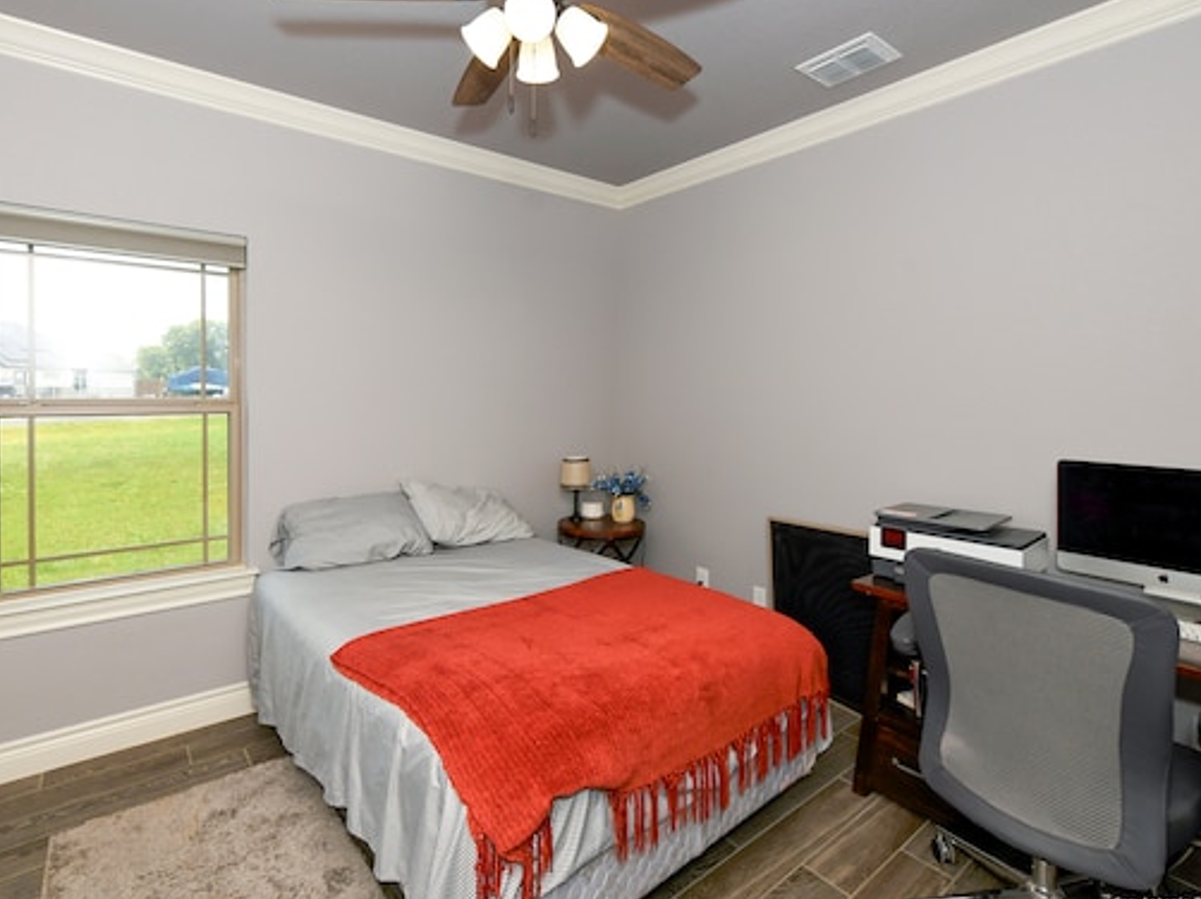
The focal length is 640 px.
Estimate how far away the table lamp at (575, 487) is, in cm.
384.0
